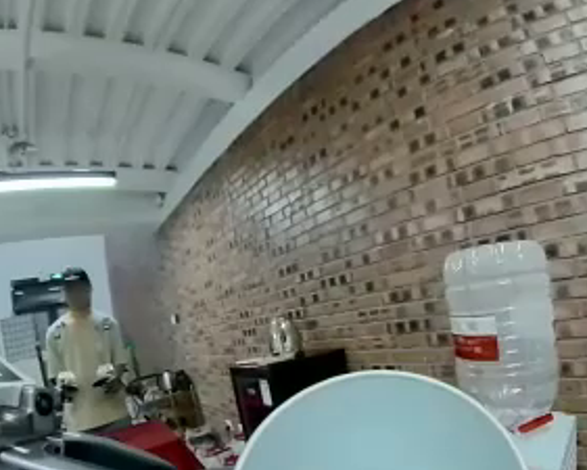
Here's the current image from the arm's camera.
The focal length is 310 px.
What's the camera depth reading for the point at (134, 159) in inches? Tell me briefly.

About 124.4 inches from the camera.

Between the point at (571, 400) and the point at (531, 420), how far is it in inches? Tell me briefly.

The distance is about 13.6 inches.

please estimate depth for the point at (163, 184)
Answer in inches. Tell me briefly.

Somewhere near 135.2 inches.

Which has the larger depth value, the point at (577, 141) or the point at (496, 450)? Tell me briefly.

That would be the point at (577, 141).

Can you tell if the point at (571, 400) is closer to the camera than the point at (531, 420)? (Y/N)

N

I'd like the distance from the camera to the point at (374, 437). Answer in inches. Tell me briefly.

It's about 3.1 inches away.

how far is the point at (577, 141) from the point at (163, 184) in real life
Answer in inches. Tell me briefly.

Around 136.3 inches, point to point.

